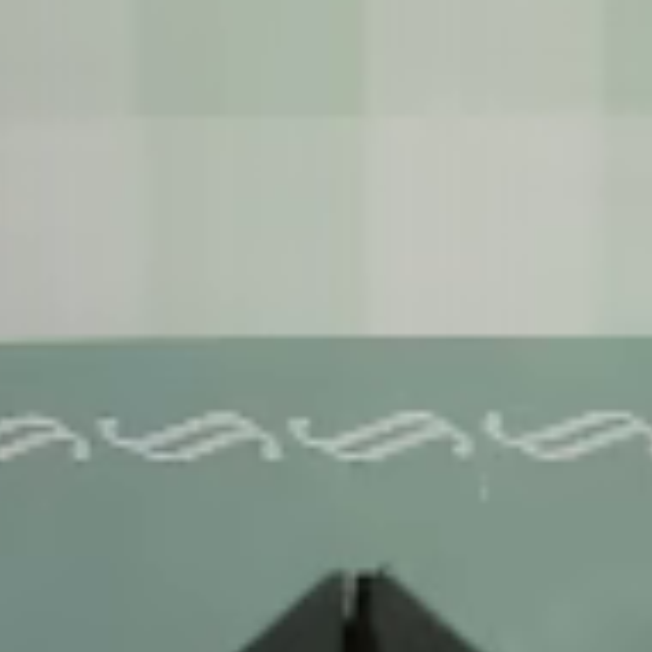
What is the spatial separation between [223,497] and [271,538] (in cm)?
1.3

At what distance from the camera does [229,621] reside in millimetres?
317

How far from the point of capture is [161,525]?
12.26 inches

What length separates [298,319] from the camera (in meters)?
0.300

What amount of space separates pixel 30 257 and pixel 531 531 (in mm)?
111

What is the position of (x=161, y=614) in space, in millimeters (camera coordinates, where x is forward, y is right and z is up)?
(317, -33, -58)

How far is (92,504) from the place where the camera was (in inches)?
12.23

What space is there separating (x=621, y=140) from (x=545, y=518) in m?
0.076

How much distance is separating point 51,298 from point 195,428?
37mm

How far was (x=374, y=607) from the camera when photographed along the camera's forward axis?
0.598 ft

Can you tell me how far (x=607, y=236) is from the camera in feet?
0.967

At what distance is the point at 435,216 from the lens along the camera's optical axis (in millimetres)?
294

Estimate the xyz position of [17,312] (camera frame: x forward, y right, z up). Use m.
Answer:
(0.300, -0.059, 0.003)

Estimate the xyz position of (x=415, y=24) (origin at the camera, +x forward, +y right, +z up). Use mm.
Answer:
(284, 16, 55)

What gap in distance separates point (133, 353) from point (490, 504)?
0.248 ft

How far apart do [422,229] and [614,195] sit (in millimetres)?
36

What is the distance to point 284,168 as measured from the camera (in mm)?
293

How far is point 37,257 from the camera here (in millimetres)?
297
